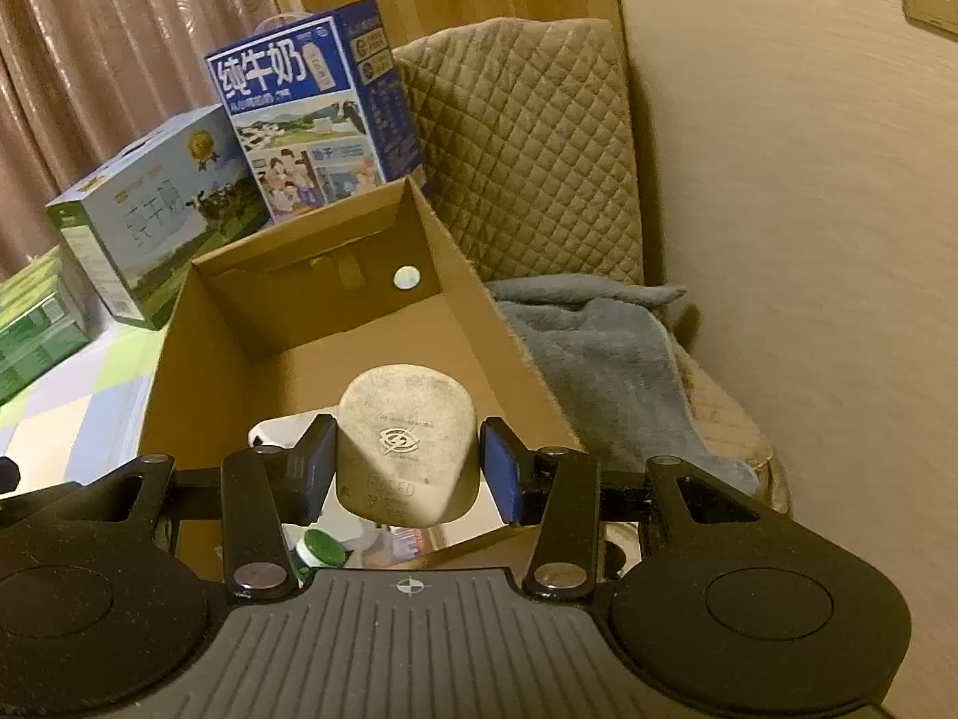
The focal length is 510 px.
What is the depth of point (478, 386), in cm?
40.3
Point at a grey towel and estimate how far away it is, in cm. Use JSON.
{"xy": [599, 346], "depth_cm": 69.2}
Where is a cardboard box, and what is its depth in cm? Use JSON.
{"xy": [313, 98], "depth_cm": 56.8}
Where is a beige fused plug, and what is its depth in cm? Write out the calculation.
Location: (408, 429)
Edge pixels: (408, 364), (408, 526)
Span in the image = 526 − 364 = 162 px
Real span ≈ 4.5 cm
Distance from the camera = focal length × real span ÷ span in the image = 510 × 4.5 ÷ 162 = 14.2 cm
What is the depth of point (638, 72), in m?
0.755
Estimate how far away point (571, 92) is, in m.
0.701
